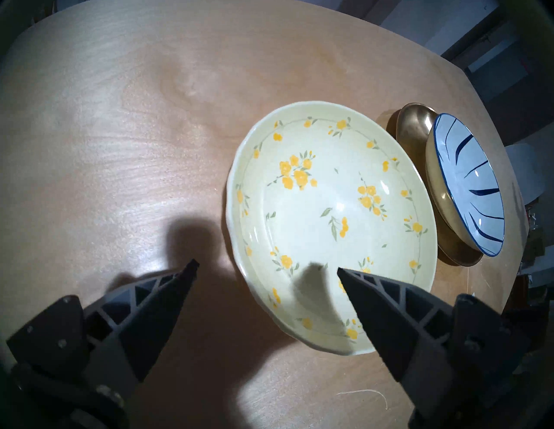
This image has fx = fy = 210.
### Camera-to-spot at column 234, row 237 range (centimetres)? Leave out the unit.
10.9

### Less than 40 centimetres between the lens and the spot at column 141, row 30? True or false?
True

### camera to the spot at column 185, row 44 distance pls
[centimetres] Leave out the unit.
16.9

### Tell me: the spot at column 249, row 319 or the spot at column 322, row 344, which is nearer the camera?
spot at column 322, row 344

